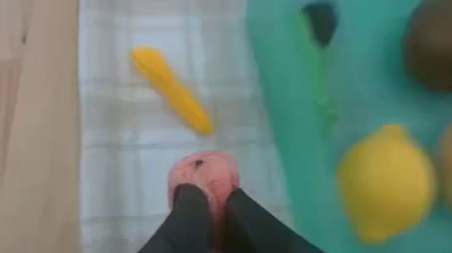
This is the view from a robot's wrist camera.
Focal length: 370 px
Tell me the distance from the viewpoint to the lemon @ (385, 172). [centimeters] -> Estimated at 16.5 centimeters.
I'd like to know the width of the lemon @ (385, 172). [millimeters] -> 46 millimeters
